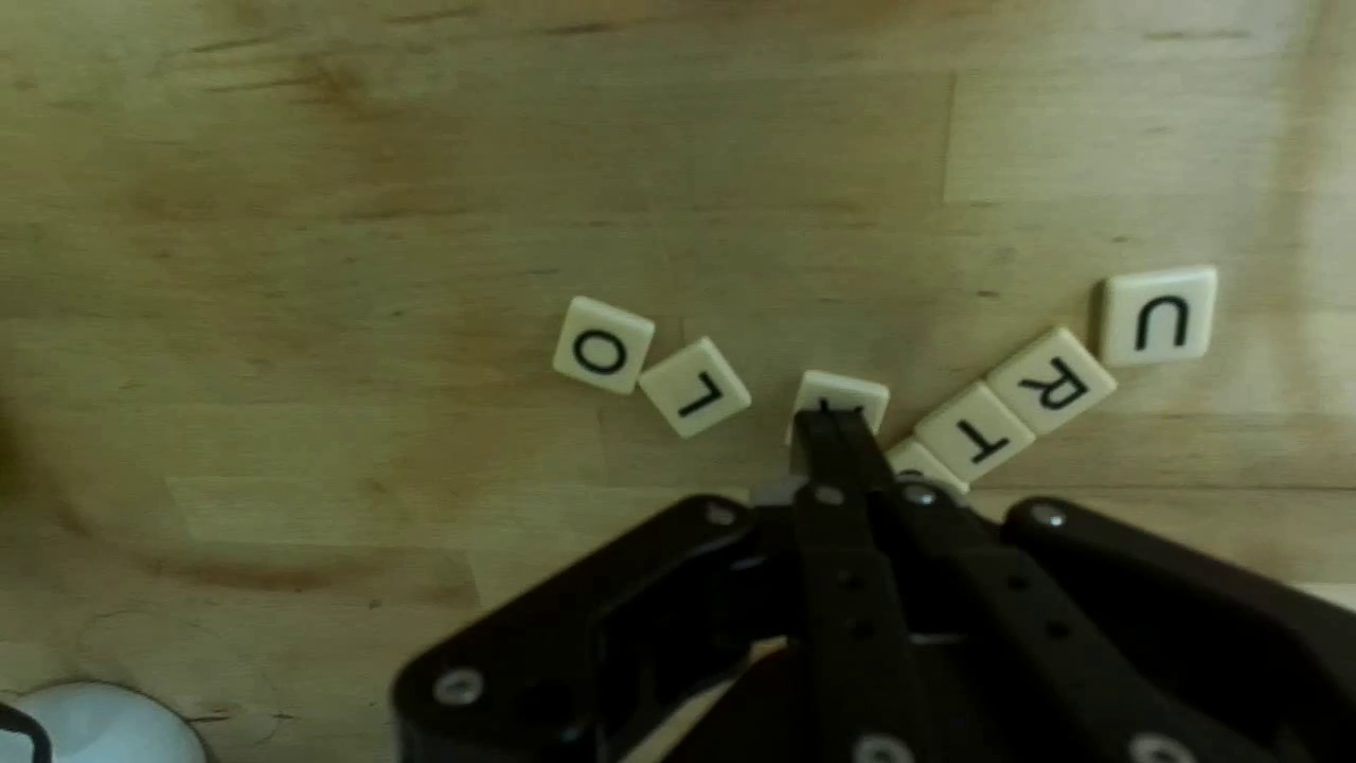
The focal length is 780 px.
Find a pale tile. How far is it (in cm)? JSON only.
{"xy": [694, 388], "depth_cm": 17.1}
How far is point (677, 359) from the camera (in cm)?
16.8
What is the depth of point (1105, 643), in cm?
8.6
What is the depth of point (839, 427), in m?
0.157
